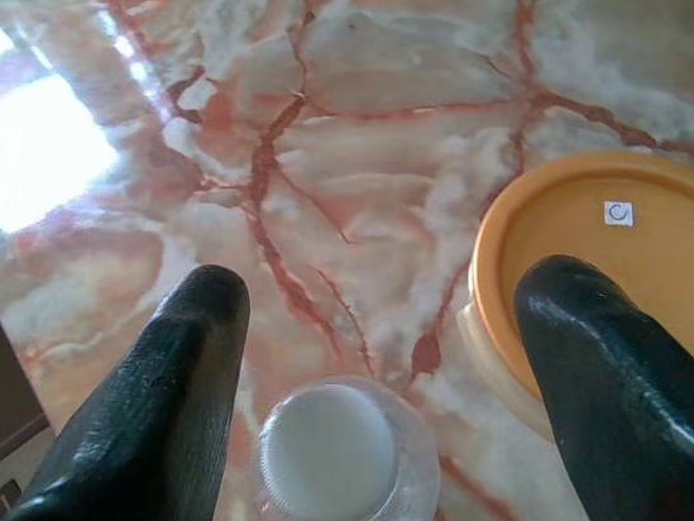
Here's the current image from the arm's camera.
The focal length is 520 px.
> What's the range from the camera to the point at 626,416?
64 millimeters
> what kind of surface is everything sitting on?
a shiny marble-patterned surface
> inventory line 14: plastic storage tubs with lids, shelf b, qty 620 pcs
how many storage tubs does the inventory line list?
it lists 620 pcs of the storage tubs.
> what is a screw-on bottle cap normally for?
sealing a bottle so it doesn't spill
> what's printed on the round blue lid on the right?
the lid's orange, with a small white sticker marked c
